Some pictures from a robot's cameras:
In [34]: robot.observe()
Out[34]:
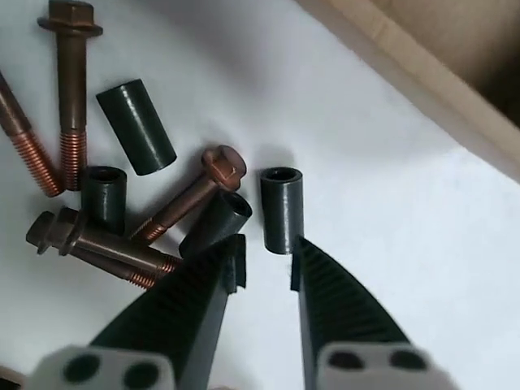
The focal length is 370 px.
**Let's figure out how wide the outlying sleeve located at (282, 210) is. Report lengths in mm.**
17 millimeters

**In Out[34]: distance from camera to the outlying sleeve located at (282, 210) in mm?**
144 millimeters

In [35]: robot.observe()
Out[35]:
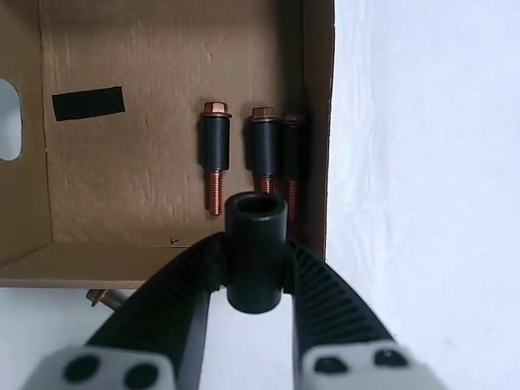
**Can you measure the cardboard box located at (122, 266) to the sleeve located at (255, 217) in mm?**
130 millimeters

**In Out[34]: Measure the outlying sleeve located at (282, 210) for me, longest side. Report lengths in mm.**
37 millimeters

